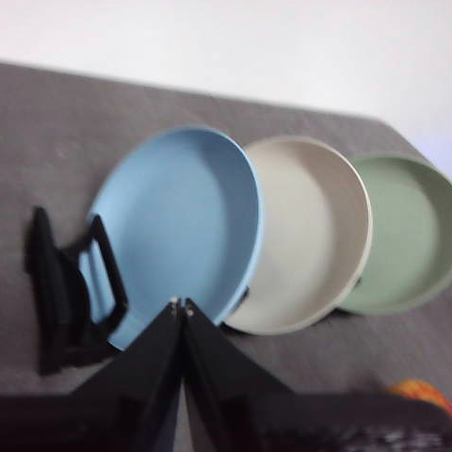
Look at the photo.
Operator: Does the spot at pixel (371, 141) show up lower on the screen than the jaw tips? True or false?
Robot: False.
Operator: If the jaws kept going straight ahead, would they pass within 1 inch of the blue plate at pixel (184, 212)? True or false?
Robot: false
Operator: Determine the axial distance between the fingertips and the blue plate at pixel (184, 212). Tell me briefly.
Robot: 10.1 inches ahead.
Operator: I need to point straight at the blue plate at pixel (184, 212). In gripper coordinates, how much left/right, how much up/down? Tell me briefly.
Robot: It's 0.1 inches right and 2.1 inches down.
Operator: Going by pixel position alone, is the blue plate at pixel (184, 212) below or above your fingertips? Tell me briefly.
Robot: The blue plate at pixel (184, 212) appears above the fingertips in the shot.
